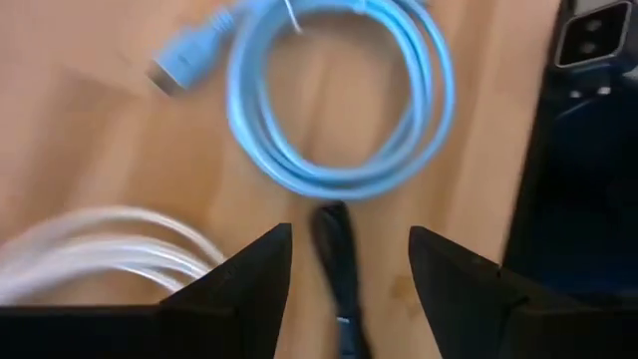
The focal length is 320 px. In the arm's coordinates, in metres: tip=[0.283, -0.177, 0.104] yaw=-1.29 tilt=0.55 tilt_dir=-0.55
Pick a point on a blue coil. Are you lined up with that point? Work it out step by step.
Blue coil: at (339, 100)
Going straight down, the gripper lands at: (274, 216)
Offset right in the image ≈ 0.040 m
Offset up in the image ≈ 0.074 m
Image right, in the arm's axes = (cos(yaw), sin(yaw)) = (cos(-1.29), sin(-1.29)) = (0.277, -0.961)
Image up, in the arm's axes = (-sin(yaw), cos(yaw)) = (0.961, 0.277)
Move = offset right × image right + offset up × image up = 0.040 × (0.277, -0.961) + 0.074 × (0.961, 0.277) = (0.082, -0.018) m
New position = tip + move = (0.283, -0.177) + (0.082, -0.018) = (0.365, -0.195) m
Distance to move = √(0.082² + (-0.018)²) = 0.084 m
Lined up (within 0.02 m)? 0.084 ≥ 0.02, so no
